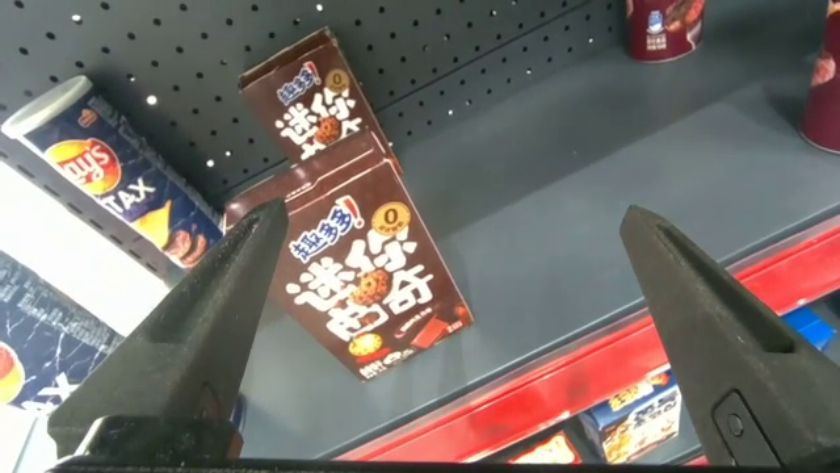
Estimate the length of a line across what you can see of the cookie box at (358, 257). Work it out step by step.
Actual size: about 9.1 cm
Opposite edges: (277, 300), (422, 224)
Size in the image = sqrt((422 - 277)^2 + (300 - 224)^2) = 164 px
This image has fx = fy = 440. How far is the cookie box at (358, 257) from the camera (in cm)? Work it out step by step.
Distance from the camera = focal length * actual size / size in the image = 440 * 9.1 / 164 = 24.4 cm
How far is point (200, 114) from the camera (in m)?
0.408
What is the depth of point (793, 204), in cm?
29.0
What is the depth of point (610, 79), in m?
0.446
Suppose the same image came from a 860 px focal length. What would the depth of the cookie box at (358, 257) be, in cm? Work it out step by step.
Distance from the camera = focal length * actual size / size in the image = 860 * 9.1 / 164 = 47.7 cm
